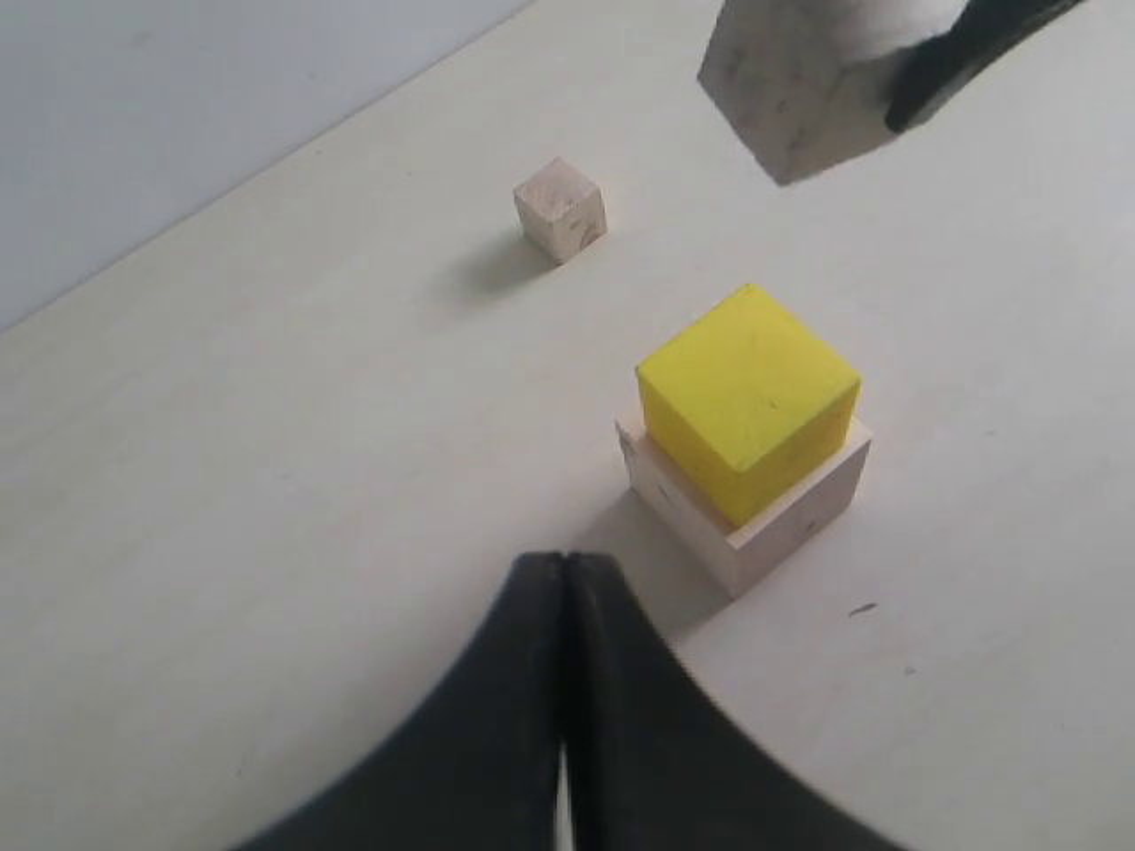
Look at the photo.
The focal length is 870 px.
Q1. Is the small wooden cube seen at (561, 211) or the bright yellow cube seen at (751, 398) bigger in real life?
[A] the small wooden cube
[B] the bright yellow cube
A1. B

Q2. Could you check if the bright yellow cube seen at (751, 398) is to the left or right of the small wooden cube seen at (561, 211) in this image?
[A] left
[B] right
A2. B

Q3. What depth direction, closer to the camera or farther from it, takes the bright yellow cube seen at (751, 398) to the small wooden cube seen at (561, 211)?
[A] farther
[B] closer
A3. A

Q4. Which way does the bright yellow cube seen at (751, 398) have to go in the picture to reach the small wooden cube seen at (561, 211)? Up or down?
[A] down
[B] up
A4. B

